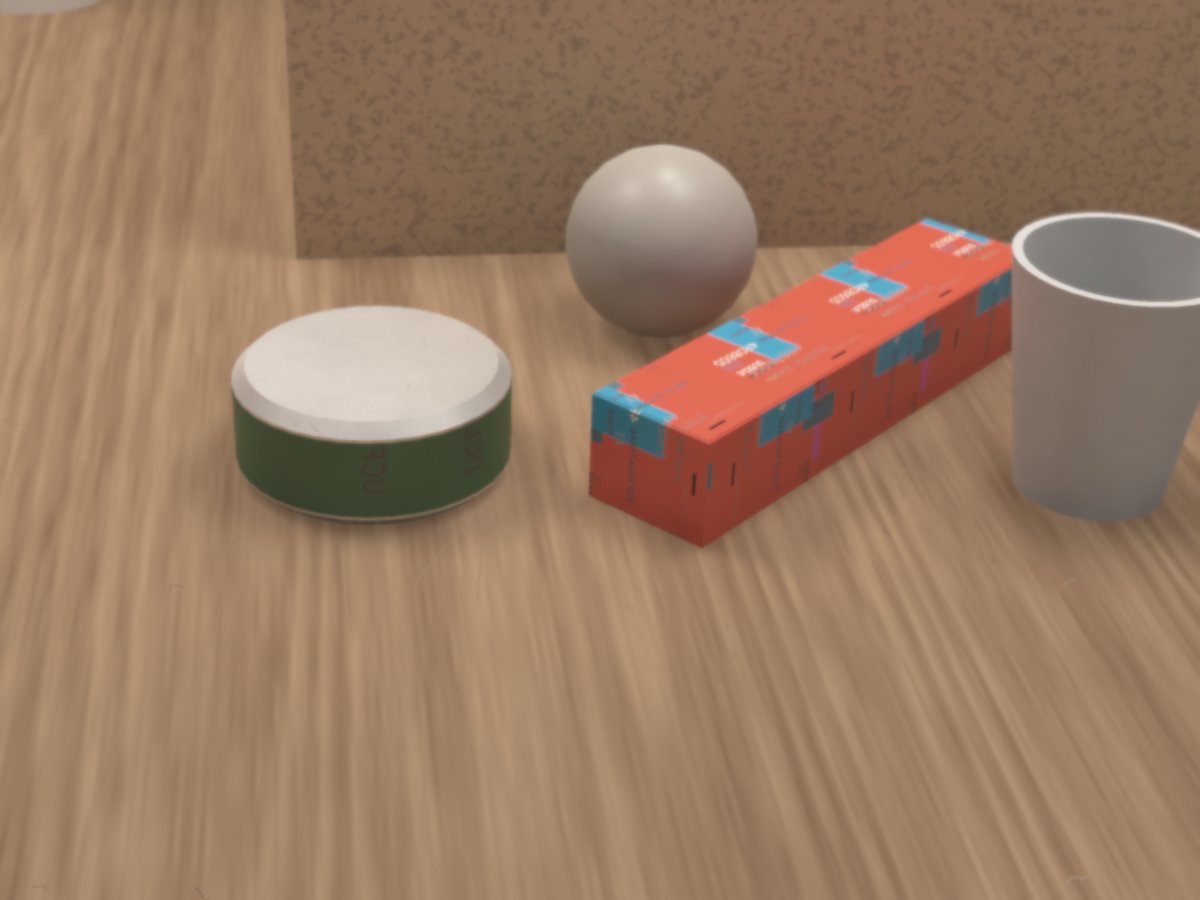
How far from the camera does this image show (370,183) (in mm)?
746

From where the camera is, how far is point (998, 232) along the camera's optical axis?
79.1cm

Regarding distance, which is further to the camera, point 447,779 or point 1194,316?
point 1194,316

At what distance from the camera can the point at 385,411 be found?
58.3 cm

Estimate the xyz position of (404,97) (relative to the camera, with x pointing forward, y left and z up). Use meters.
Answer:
(0.732, 0.071, 0.129)

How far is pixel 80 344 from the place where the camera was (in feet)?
2.27

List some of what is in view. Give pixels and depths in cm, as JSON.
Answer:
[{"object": "can", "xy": [372, 414], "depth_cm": 58.1}, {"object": "box", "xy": [799, 381], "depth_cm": 60.4}]

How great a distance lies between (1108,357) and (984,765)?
5.37 inches

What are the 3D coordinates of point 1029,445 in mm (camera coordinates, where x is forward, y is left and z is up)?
(610, -131, 1)

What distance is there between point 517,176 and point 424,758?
1.018 ft

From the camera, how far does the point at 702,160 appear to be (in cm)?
68.4

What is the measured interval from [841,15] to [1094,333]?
0.705 feet

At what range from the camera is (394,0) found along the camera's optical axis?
0.71 meters

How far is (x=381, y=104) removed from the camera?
0.73 meters

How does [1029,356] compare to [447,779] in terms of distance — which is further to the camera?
[1029,356]

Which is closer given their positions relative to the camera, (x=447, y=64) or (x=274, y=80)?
(x=447, y=64)

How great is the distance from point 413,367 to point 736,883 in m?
0.21

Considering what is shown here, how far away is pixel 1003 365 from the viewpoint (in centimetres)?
69.9
